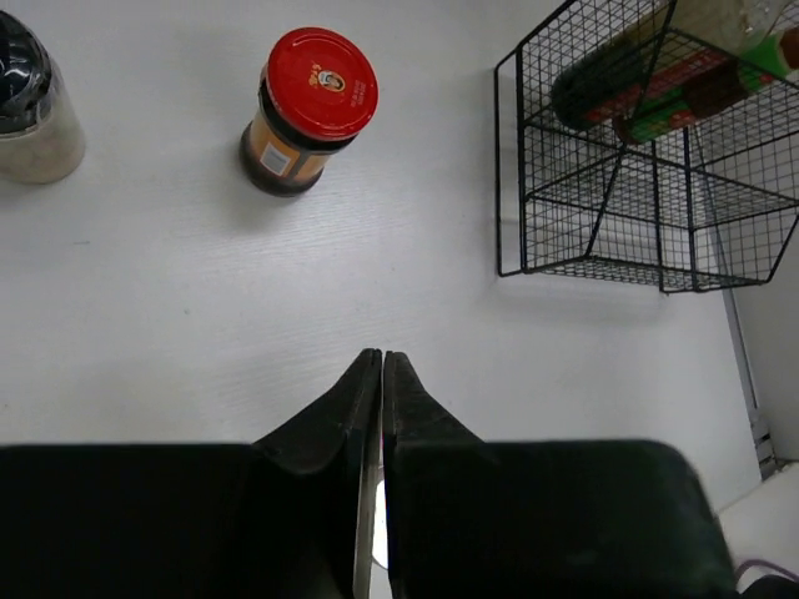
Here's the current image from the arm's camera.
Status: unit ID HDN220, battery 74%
> will need to grip the red-lidded dark jar at x=310, y=112, how wide is it
I need it in inches. No need to be exact.
approx. 2 inches
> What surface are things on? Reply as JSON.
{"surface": "white tabletop"}
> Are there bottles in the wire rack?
Yes, there are bottles lying in the wire rack.
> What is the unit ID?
The unit ID is HDN220.
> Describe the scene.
A dark two-fingered gripper reaches over a pale surface from the bottom of the view. A jar with a red lid stands near the top, with a black-topped container at the left edge. At the upper right, a black wire rack holds bottles.
> In this picture, how far from the camera is the basket at x=626, y=237? I need it in inches. No need to be exact.
approx. 22 inches
